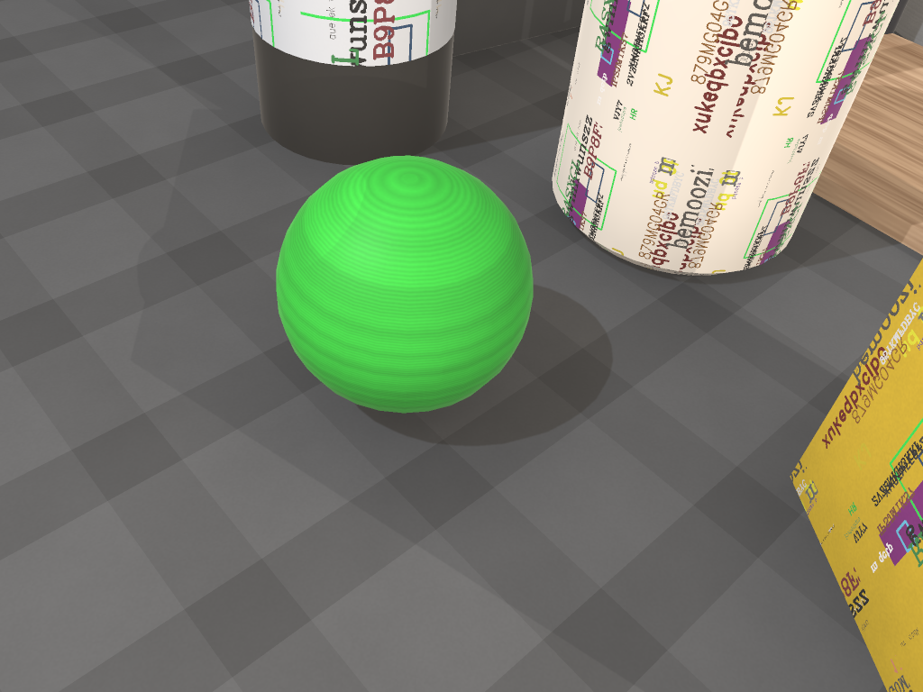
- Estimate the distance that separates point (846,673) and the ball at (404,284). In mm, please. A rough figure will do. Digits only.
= 133
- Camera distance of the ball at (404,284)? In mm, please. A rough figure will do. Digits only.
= 185
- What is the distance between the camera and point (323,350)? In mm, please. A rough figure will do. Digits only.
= 196
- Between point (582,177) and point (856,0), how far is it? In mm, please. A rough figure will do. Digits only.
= 94
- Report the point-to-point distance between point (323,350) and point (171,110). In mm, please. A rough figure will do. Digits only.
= 186
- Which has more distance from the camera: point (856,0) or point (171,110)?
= point (171,110)
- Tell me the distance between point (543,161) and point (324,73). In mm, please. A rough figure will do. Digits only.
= 92
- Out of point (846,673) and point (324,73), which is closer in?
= point (846,673)
